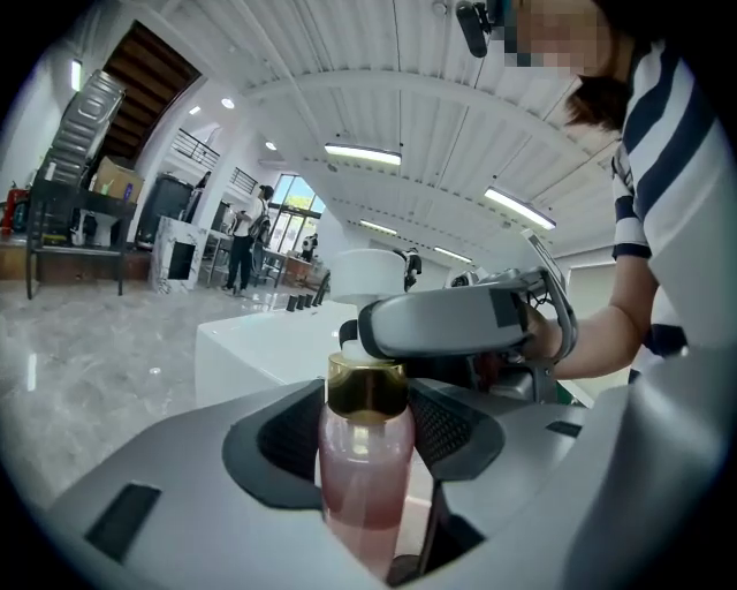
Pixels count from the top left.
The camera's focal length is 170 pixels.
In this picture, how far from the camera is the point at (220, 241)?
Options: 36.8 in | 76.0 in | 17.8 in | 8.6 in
76.0 in

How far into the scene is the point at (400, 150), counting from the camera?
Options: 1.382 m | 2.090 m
2.090 m

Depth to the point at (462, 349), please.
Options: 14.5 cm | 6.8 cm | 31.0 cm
6.8 cm

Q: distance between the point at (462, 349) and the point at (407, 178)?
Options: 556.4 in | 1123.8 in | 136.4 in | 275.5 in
136.4 in

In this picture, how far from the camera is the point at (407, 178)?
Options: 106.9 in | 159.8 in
106.9 in

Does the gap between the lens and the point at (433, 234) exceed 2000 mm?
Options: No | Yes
Yes

